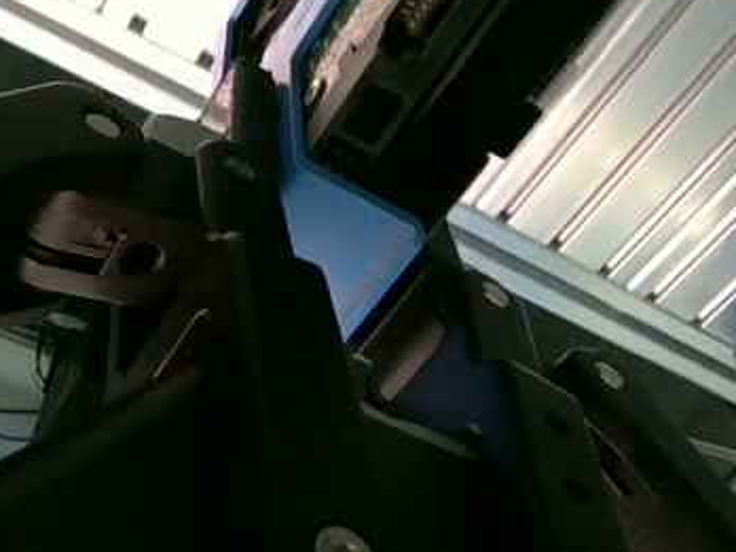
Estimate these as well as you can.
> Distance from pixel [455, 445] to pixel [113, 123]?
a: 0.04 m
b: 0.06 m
b
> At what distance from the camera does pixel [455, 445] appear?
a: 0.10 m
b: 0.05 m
a
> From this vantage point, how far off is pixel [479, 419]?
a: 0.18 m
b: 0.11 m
b
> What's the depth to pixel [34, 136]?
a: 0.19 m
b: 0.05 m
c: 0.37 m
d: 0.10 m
d
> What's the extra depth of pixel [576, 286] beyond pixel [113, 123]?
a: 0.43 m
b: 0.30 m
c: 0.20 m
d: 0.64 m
a
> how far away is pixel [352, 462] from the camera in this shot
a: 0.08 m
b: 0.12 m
a
